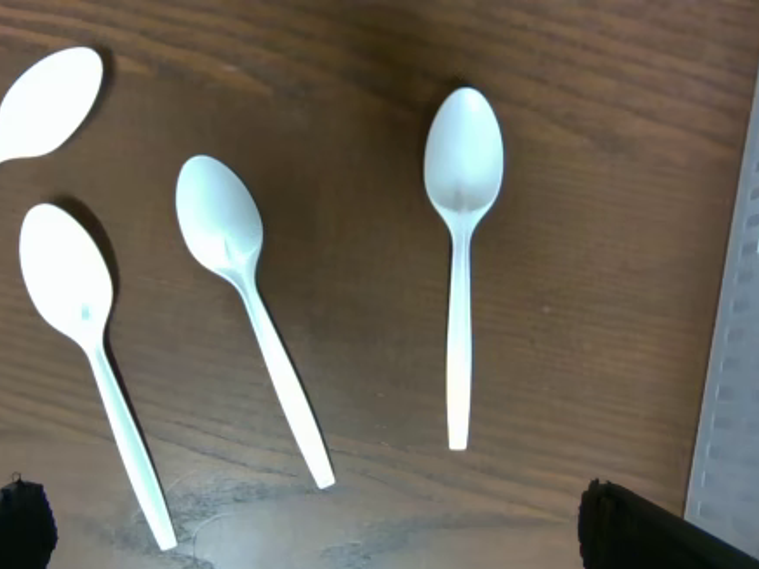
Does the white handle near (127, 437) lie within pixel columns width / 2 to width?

No

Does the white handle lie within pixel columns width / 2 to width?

No

